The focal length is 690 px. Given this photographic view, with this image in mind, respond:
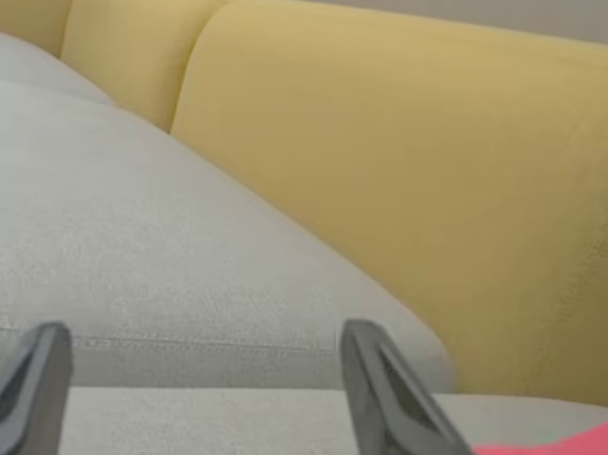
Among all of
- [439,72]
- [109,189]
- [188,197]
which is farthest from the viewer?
[439,72]

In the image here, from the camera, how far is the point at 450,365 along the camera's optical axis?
0.75 metres

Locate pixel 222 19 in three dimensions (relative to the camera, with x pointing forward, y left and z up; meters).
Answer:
(1.521, 0.181, 0.450)

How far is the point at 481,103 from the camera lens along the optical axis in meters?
0.86

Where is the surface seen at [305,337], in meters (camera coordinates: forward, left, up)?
(0.624, 0.000, -0.099)

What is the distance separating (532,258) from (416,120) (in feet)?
0.87

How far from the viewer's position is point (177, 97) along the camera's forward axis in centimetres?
165.7

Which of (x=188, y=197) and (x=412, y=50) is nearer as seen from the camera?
(x=188, y=197)

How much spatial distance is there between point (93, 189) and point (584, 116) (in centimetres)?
51.7

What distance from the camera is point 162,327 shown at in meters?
0.54

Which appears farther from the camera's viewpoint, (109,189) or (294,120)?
(294,120)

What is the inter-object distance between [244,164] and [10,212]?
69.8cm

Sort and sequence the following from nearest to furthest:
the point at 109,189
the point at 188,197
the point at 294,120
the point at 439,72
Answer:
the point at 109,189
the point at 188,197
the point at 439,72
the point at 294,120

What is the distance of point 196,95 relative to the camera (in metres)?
1.52

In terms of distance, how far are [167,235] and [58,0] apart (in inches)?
83.68

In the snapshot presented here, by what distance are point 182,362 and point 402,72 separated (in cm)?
59.9

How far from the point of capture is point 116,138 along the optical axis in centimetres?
105.7

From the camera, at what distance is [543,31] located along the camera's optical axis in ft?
3.92

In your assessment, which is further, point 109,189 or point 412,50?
point 412,50

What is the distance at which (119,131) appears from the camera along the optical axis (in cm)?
115.0

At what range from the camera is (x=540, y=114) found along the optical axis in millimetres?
793

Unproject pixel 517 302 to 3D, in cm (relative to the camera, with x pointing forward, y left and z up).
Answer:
(76.7, -22.2, -8.1)

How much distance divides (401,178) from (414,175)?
0.03m
